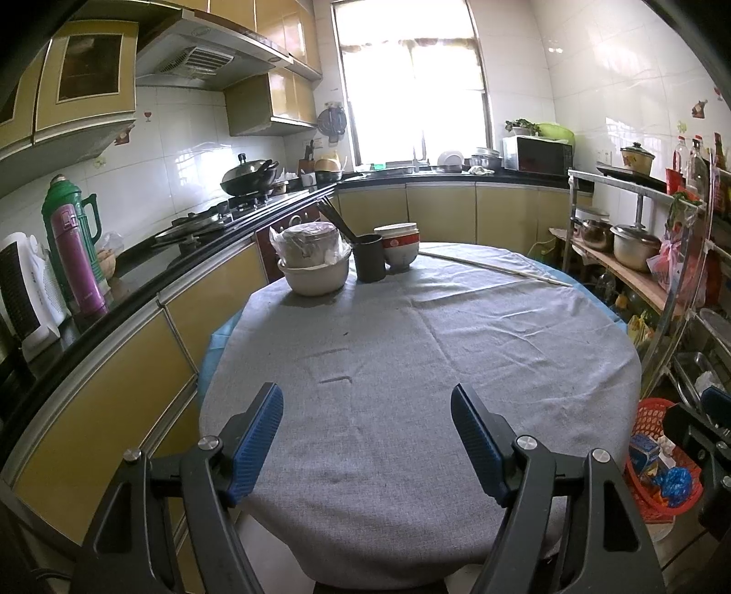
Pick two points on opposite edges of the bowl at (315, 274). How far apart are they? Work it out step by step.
Actual size ≈ 14.8 cm
Edge pixels: (287, 281), (348, 270)
Apparent size = √((348 − 287)² + (281 − 270)²) = 62 px
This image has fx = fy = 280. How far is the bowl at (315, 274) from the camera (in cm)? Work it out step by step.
Depth = focal length × actual size / apparent size = 280 × 14.8 / 62 = 66.8 cm
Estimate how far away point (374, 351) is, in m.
0.462
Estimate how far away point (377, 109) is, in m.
1.827
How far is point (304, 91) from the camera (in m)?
1.592
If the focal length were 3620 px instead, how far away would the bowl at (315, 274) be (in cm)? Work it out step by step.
Depth = focal length × actual size / apparent size = 3620 × 14.8 / 62 = 864.1 cm
